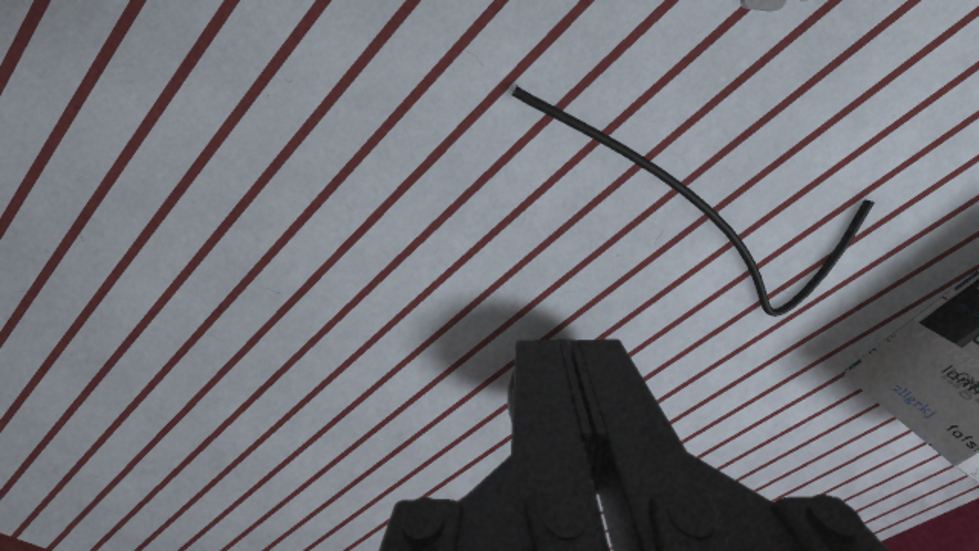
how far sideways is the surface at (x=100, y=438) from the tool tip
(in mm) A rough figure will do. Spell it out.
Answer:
Left two hundred sixty-six millimetres
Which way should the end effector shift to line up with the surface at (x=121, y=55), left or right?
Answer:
Left
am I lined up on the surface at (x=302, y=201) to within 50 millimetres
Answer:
No
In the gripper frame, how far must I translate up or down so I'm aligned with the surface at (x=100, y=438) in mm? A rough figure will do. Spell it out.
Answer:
Down one hundred sixty-one millimetres
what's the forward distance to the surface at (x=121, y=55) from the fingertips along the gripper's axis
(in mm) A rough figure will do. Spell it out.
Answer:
One hundred twenty-seven millimetres
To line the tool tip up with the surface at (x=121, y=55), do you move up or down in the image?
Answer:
Up
